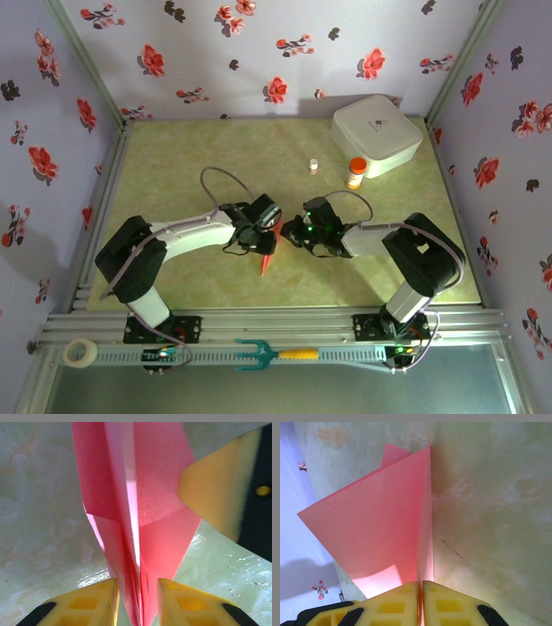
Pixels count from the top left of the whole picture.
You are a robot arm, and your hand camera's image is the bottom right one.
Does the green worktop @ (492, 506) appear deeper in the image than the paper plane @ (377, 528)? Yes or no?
No
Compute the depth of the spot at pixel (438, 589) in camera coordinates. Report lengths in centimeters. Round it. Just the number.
8
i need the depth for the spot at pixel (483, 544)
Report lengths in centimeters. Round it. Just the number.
9
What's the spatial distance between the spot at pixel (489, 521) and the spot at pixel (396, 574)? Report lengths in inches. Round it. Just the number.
4
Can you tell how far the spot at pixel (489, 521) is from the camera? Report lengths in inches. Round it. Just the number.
3
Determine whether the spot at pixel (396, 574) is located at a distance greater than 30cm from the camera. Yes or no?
No
